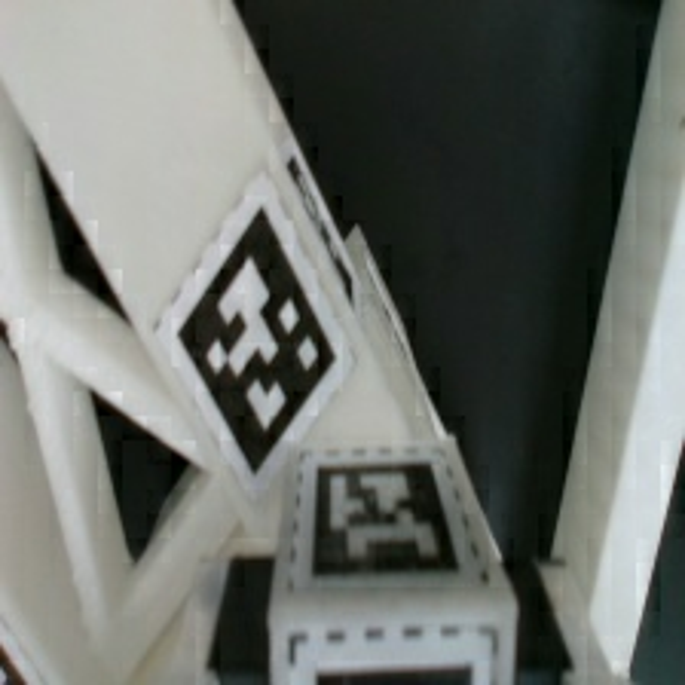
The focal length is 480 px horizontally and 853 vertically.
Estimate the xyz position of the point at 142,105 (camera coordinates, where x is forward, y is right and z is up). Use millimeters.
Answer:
(77, -33, 21)

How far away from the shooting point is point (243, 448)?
0.286 ft

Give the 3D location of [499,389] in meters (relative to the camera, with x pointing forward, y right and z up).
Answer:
(0.195, 0.061, -0.012)

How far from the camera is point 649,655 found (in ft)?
0.721

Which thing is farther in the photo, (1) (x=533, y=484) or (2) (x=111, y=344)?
(1) (x=533, y=484)

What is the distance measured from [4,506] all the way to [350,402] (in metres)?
0.071

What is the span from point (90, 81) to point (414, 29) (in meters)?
0.120

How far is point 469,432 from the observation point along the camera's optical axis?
197mm

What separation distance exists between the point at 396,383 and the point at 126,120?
0.055m

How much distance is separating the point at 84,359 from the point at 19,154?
0.082 feet

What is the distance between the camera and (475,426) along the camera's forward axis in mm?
197

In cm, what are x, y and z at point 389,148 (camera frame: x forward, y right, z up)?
(17.6, 1.5, 3.9)

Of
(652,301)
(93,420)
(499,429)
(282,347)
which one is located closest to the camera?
(282,347)

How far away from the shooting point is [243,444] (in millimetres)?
87

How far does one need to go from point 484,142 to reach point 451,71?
0.063ft

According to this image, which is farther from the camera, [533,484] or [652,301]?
[533,484]

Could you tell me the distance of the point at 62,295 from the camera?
0.314 ft

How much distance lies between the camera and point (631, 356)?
0.559 feet

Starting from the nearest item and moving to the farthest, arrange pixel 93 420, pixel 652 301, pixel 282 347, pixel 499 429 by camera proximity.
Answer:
pixel 282 347 < pixel 93 420 < pixel 652 301 < pixel 499 429

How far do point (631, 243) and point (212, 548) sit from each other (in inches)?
6.20

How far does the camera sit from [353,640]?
58 millimetres

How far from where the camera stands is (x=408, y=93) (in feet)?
0.569

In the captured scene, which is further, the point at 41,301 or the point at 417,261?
the point at 417,261
